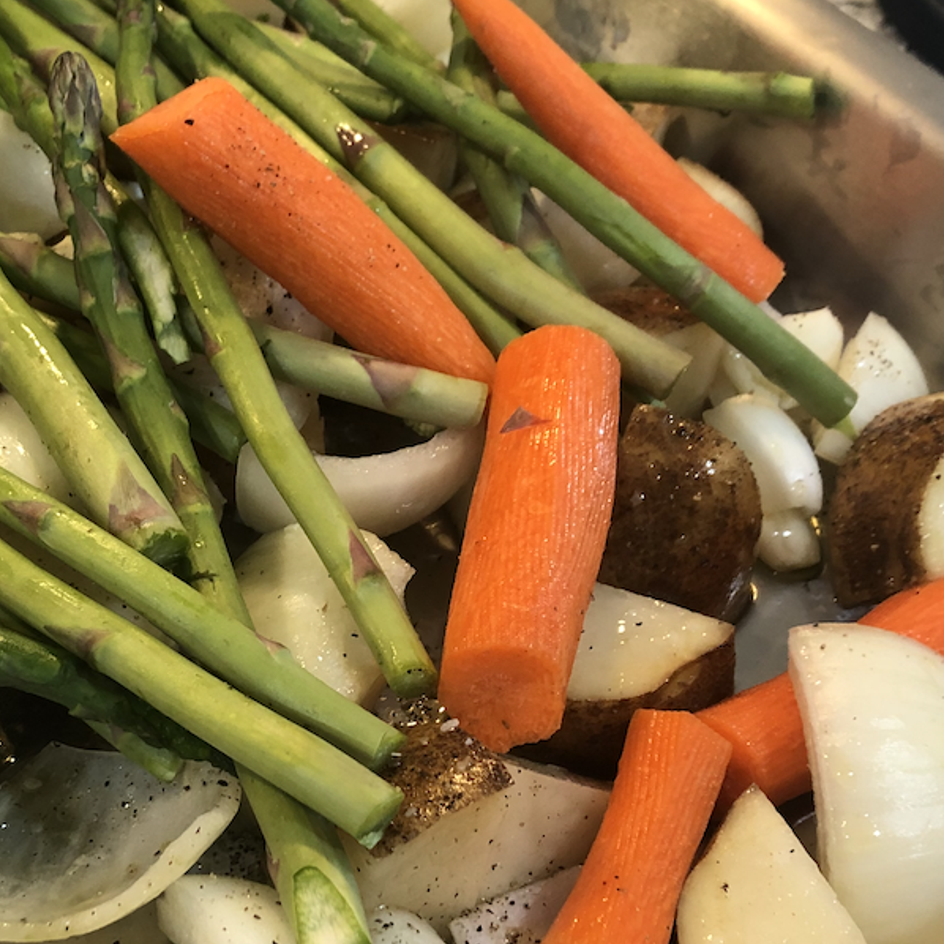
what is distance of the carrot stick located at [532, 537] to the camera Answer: ~28.2 centimetres
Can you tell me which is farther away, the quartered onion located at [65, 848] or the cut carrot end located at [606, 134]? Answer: The cut carrot end
